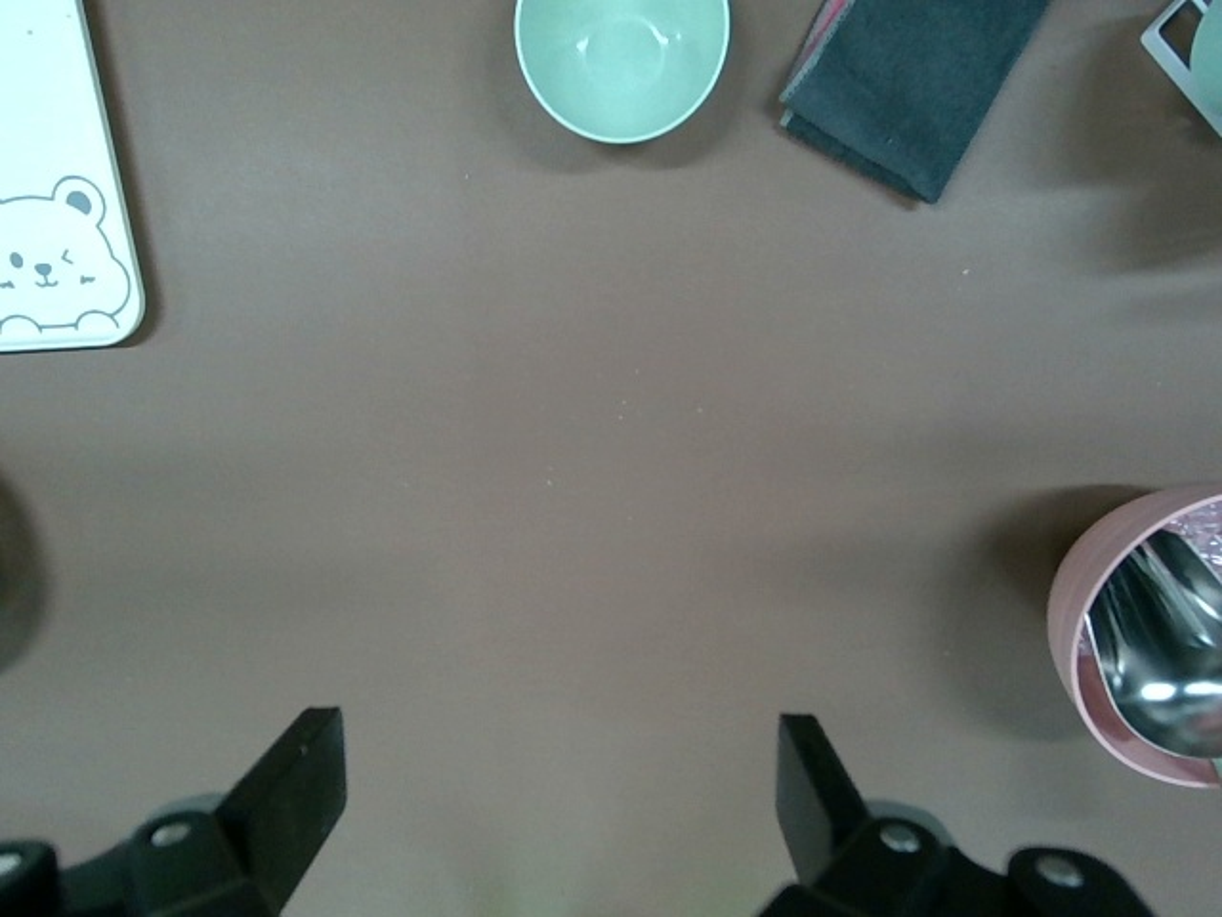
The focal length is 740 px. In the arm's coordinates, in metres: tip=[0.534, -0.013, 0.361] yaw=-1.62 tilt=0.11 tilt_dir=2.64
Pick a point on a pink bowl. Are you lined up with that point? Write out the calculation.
Pink bowl: pixel (1127, 526)
Where the gripper would land: (618, 439)
Error right in the picture ≈ 0.310 m
Error up in the picture ≈ -0.041 m
Picture right, in the arm's axes = (cos(yaw), sin(yaw)) = (cos(-1.62), sin(-1.62)) = (-0.049, -0.999)
Picture up, in the arm's axes = (-sin(yaw), cos(yaw)) = (0.999, -0.049)
Move = error right * picture right + error up * picture up = 0.310 * (-0.049, -0.999) + (-0.041) * (0.999, -0.049) = (-0.056, -0.308) m
Goal = tip + move = (0.534, -0.013) + (-0.056, -0.308) = (0.478, -0.321) m
Distance to move = sqrt((-0.056)^2 + (-0.308)^2) = 0.313 m
Lined up (within 0.02 m)? 0.313 >= 0.02, so no
